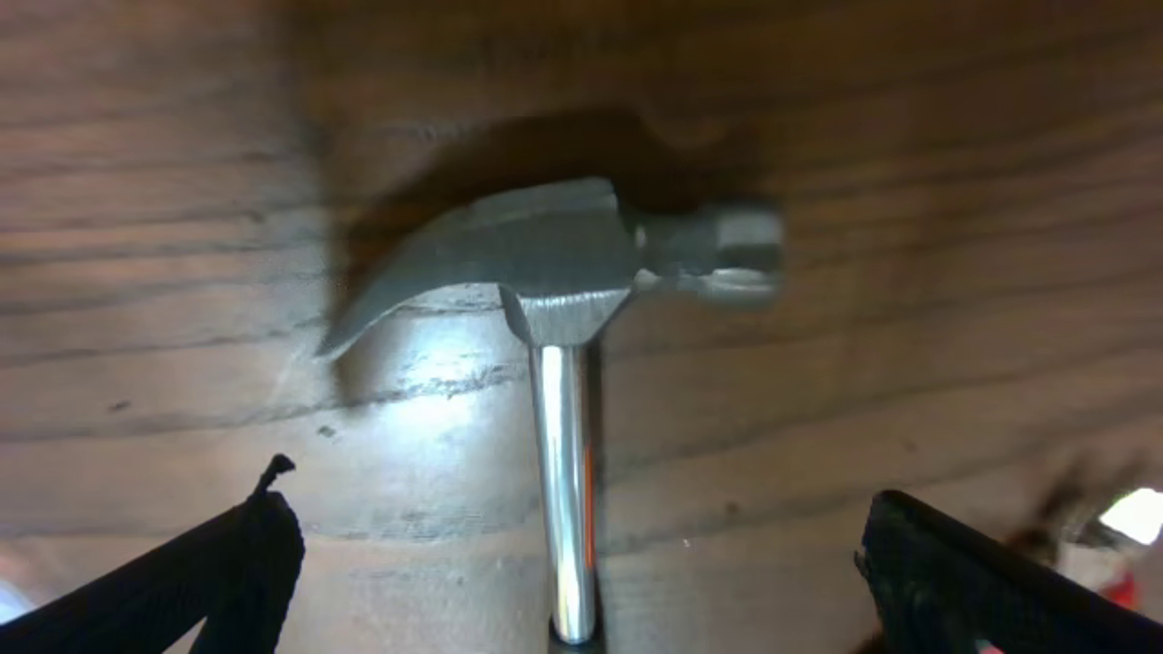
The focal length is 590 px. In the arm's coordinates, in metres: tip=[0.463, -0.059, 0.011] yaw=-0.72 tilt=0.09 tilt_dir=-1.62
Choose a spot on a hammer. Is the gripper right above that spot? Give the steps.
Hammer: pixel (571, 251)
Spot straight below the gripper: (570, 469)
Error right in the image ≈ -0.001 m
Error up in the image ≈ 0.046 m
Image right, in the arm's axes = (cos(yaw), sin(yaw)) = (cos(-0.72), sin(-0.72)) = (0.752, -0.659)
Image up, in the arm's axes = (-sin(yaw), cos(yaw)) = (0.659, 0.752)
Move = error right × image right + error up × image up = -0.001 × (0.752, -0.659) + 0.046 × (0.659, 0.752) = (0.030, 0.035) m
New position = tip + move = (0.463, -0.059) + (0.030, 0.035) = (0.493, -0.024) m
Distance to move = √(0.030² + 0.035²) = 0.046 m
Lined up (within 0.02 m)? 0.046 ≥ 0.02, so no
